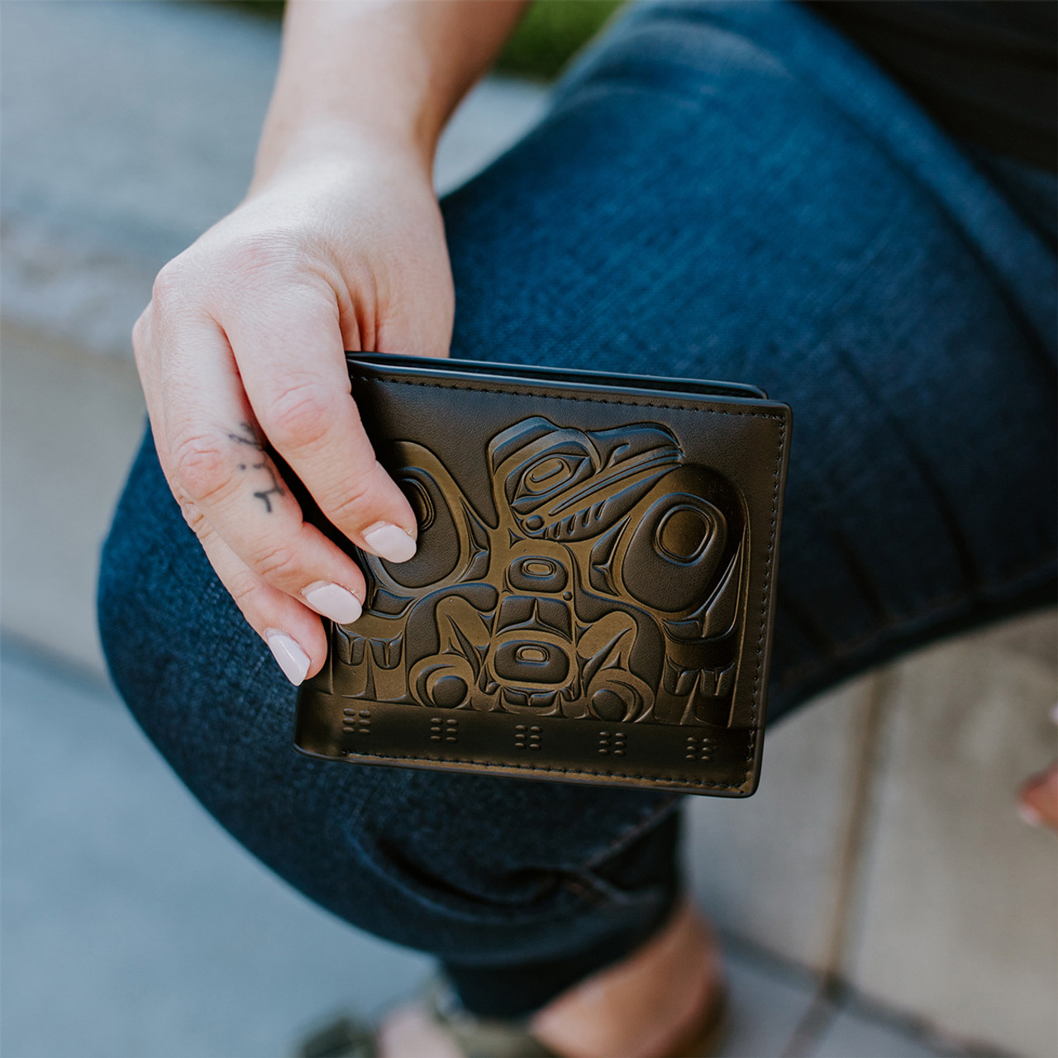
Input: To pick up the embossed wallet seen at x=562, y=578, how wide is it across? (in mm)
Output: About 113 millimetres.
